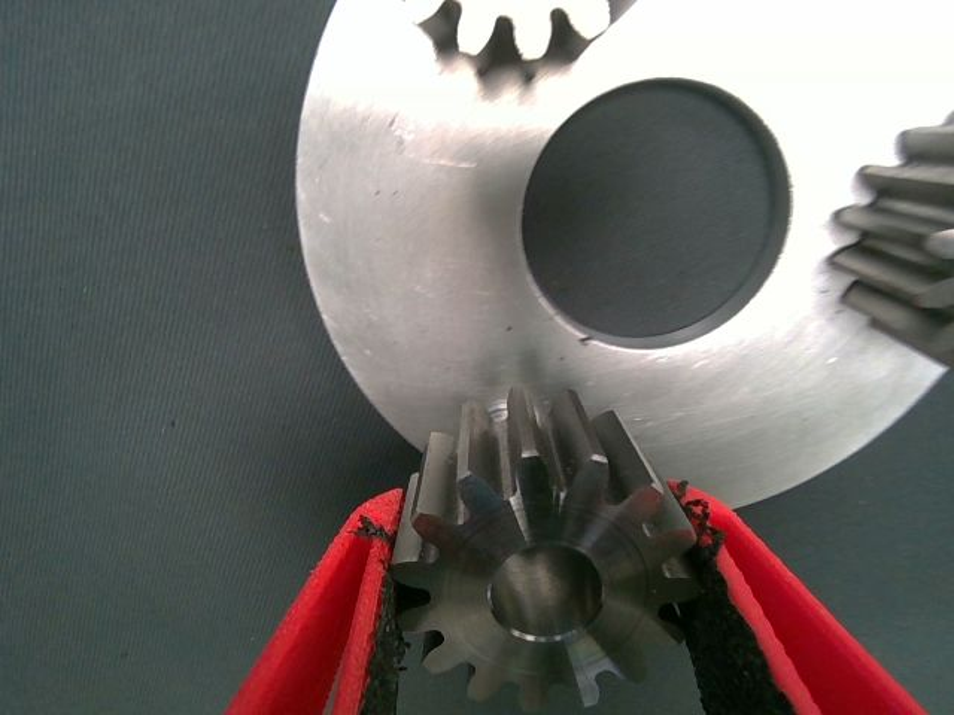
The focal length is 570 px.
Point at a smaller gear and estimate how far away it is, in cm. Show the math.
Position in the image: (544, 539)
Endpoints: (393, 552), (693, 544)
Size in pixels = √((693 − 393)² + (552 − 544)²) = 300 px
Actual size ≈ 4.1 cm
Depth = focal length × actual size ÷ size in pixels = 570 × 4.1 ÷ 300 = 7.8 cm
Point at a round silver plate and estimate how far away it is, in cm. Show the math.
Position in the image: (419, 149)
Endpoints: (304, 252), (831, 252)
Size in pixels = 831 − 304 = 527 px
Actual size ≈ 10.2 cm
Depth = focal length × actual size ÷ size in pixels = 570 × 10.2 ÷ 527 = 11.0 cm
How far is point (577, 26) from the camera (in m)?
0.076
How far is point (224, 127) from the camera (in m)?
0.112
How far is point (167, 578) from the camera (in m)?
0.152
